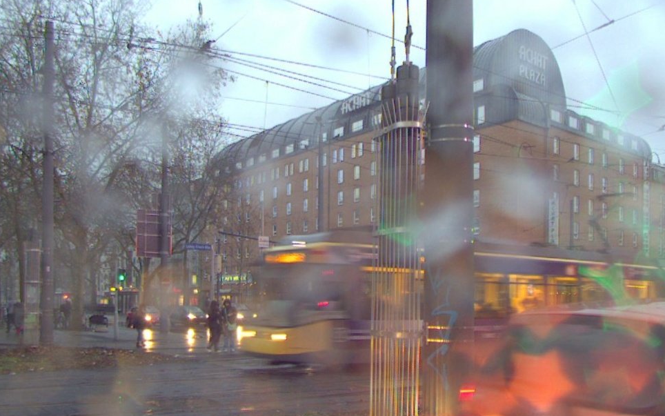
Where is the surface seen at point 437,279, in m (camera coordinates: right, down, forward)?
(0.96, 0.63, 6.32)

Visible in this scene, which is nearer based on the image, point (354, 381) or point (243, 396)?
point (354, 381)

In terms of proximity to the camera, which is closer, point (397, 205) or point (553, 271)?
point (397, 205)

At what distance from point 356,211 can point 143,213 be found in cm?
3357

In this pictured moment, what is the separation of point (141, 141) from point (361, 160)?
34.1m

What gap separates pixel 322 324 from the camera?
50.9 ft

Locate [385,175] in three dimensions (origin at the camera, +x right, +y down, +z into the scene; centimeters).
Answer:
(48, -27, 636)

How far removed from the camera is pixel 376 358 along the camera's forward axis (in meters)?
6.21

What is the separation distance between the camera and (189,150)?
36624mm

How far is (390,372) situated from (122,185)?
33.5 m

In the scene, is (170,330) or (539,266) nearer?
(539,266)

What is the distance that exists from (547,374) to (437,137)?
2974mm

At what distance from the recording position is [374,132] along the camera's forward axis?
21.2ft

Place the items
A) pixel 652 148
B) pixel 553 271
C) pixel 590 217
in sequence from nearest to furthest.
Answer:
1. pixel 652 148
2. pixel 553 271
3. pixel 590 217

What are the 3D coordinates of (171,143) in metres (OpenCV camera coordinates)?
(-9.00, -3.45, 37.77)

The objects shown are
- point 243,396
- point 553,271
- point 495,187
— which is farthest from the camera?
point 495,187

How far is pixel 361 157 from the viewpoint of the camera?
6358 mm

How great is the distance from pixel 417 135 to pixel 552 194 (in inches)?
2724

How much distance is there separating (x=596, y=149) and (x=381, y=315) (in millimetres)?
81397

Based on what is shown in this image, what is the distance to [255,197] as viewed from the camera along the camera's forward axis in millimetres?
21154

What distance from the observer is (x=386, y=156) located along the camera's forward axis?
6.37m

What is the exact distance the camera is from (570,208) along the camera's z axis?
251 feet

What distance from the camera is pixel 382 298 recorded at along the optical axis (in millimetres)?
6204
